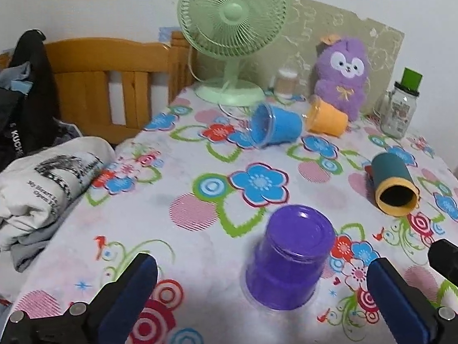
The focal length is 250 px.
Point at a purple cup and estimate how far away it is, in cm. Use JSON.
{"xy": [291, 262], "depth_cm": 17.0}
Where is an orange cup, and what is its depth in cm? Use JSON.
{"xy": [328, 119], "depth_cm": 47.9}
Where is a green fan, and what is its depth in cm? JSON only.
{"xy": [231, 31], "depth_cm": 42.0}
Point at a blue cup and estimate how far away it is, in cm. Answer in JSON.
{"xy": [278, 128], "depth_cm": 40.1}
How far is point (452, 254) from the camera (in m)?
0.11
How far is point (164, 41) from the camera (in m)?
0.61
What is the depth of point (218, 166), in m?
0.36
